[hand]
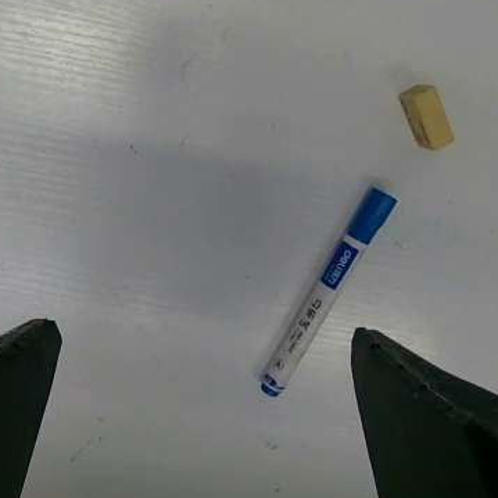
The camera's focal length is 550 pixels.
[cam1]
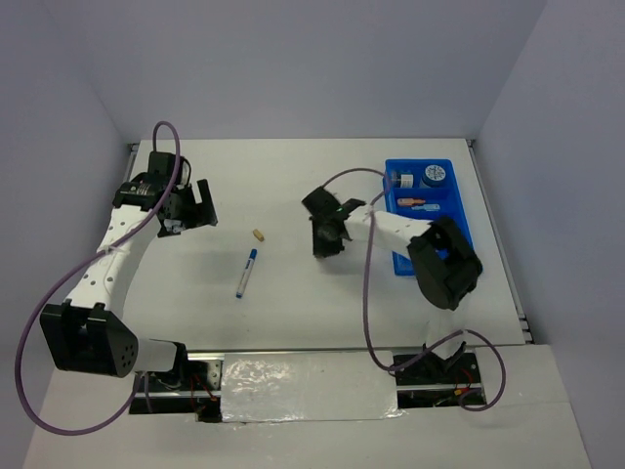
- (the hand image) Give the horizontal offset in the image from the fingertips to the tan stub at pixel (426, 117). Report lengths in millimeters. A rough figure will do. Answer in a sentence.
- To be in line with the tan stub at pixel (426, 117), the fingertips should slide 111 mm right.
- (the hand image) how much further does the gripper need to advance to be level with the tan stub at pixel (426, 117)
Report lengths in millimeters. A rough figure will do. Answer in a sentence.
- In the gripper's forward direction, the gap from the tips to the tan stub at pixel (426, 117) measures 165 mm.
